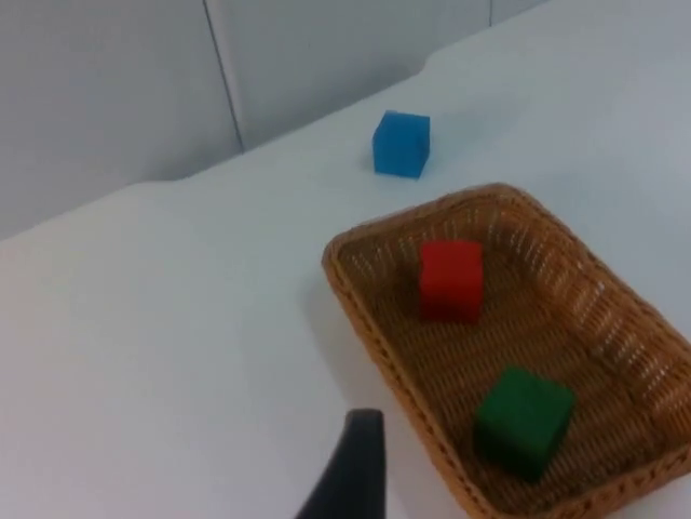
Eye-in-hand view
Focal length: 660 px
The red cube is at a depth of 52.5 cm.
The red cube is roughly 5.0 cm across.
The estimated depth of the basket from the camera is 49.6 cm.
